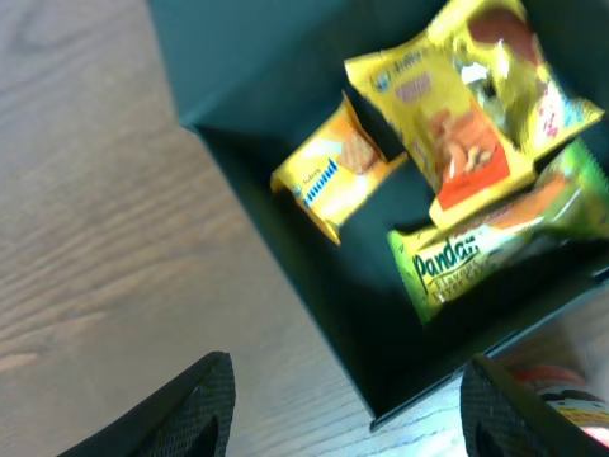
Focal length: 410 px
Input: If a laser pointer held at the yellow Apollo packet near 336,169 put its dot on the green packet near 571,208, in which direction across the image was it shining, right or left?
Output: right
Input: If the green packet near 571,208 is tapped gently on its right side as the camera sees it, so it shifts a bit, are the yellow Apollo packet near 336,169 and the green packet near 571,208 closer together or further apart afterwards?
Output: closer together
